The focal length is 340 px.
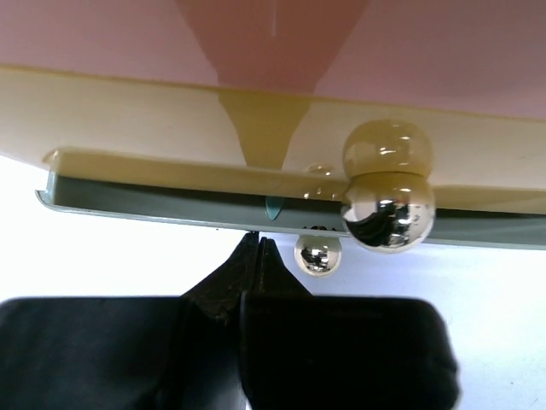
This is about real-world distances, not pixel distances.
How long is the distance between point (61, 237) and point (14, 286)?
4.0cm

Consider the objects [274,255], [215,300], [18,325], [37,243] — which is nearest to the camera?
[18,325]

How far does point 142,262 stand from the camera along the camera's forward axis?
21.0cm

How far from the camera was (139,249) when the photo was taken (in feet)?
0.691

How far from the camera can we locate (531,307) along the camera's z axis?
8.90 inches

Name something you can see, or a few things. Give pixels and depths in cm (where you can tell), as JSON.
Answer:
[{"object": "grey drawer", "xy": [128, 198]}, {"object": "gold knob", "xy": [388, 205], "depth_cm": 8.3}]

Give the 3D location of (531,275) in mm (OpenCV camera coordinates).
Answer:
(178, 46, 229)

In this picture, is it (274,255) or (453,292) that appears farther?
(453,292)

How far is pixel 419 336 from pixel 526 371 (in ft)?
0.862

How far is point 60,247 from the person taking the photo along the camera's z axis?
20.7 centimetres

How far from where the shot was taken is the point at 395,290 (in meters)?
0.220

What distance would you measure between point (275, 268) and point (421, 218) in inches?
1.76

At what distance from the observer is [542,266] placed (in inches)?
9.06

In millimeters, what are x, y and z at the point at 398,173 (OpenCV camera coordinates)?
(32, -9, 86)

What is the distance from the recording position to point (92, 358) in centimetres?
3.0

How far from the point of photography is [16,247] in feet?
0.673

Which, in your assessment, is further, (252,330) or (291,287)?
(291,287)

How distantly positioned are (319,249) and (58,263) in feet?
0.537
